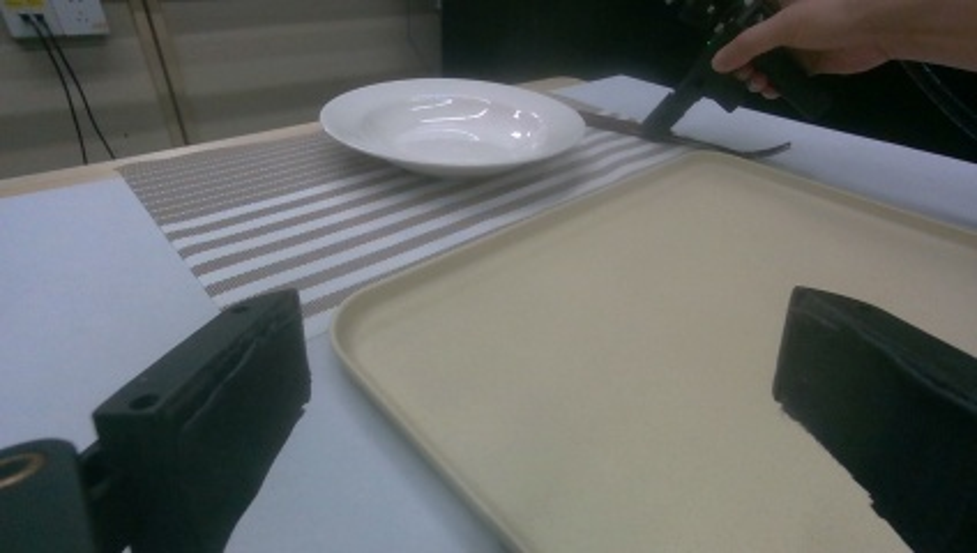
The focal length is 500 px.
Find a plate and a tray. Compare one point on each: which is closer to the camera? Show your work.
Plate: pixel (452, 123), depth ≈ 46.8 cm
Tray: pixel (646, 346), depth ≈ 24.1 cm
Comparison: 24.1 < 46.8
Answer: tray
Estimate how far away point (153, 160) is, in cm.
39.6
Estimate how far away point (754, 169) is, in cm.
41.7
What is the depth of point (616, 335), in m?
0.25
